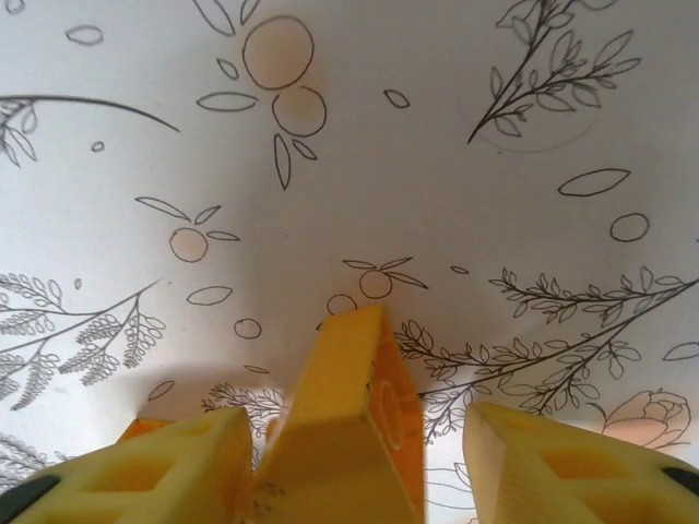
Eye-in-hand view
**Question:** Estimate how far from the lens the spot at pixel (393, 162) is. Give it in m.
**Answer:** 0.077 metres

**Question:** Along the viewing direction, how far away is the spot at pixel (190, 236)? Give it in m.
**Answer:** 0.089 metres

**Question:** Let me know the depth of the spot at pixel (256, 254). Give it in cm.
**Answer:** 8.8 centimetres

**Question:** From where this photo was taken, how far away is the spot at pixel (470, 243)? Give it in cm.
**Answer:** 8.1 centimetres

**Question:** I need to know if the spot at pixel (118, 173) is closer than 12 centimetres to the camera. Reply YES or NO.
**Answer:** YES

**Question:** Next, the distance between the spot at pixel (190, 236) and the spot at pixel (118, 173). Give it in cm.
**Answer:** 1.9 centimetres

